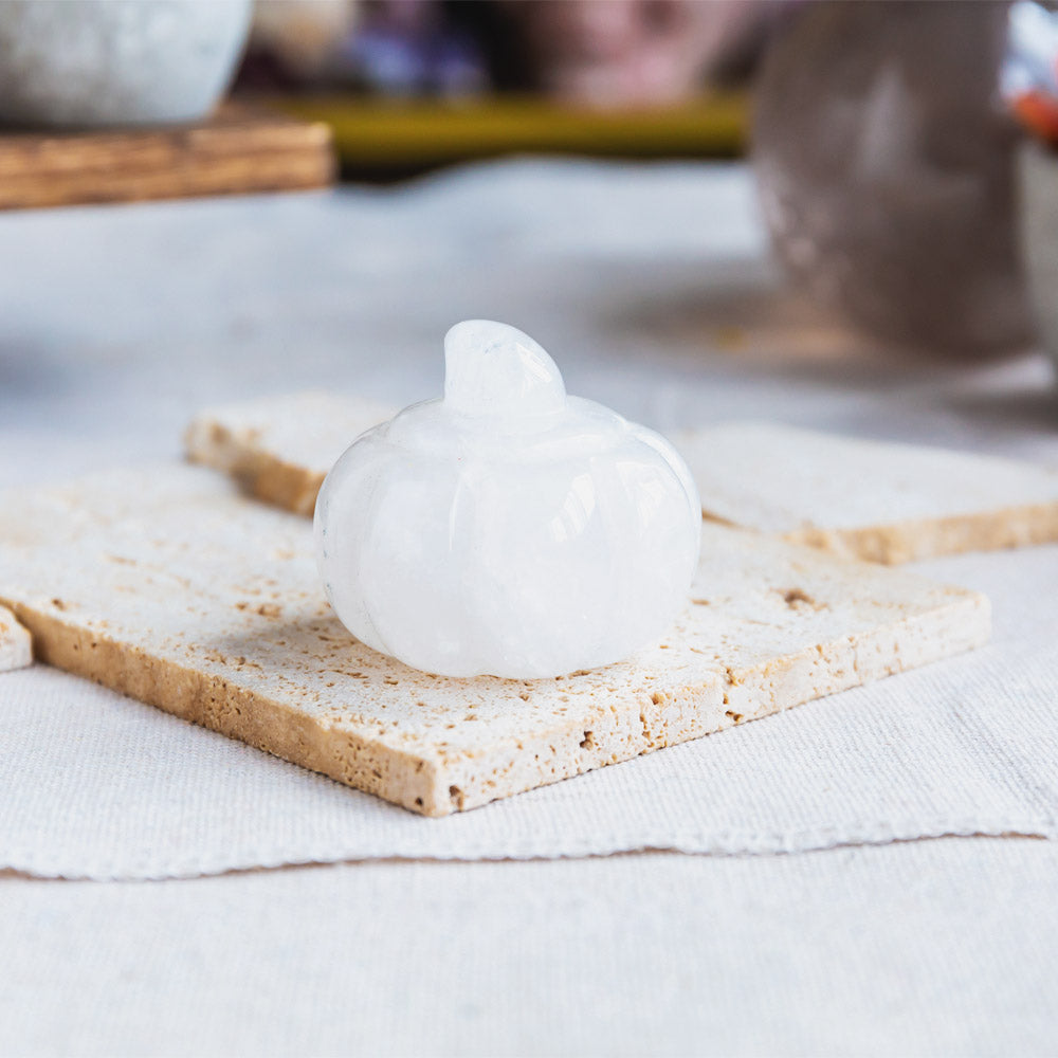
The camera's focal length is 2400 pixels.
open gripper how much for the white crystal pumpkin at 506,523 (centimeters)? 5.0 cm.
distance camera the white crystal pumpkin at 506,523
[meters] 0.307 m.
